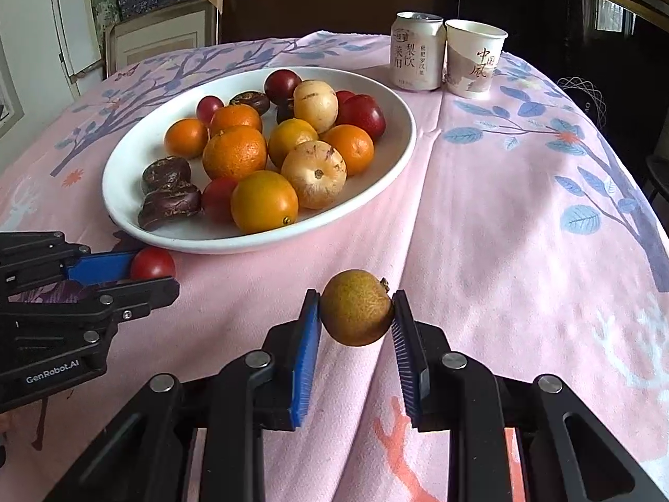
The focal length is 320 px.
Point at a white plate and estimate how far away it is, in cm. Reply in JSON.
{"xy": [141, 146], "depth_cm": 24.6}
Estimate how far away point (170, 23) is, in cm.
96.4
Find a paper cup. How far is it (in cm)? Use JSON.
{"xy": [475, 44], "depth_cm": 29.2}
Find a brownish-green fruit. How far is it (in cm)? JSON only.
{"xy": [356, 314], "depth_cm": 10.7}
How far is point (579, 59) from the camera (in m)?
0.822
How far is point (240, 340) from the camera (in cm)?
15.1
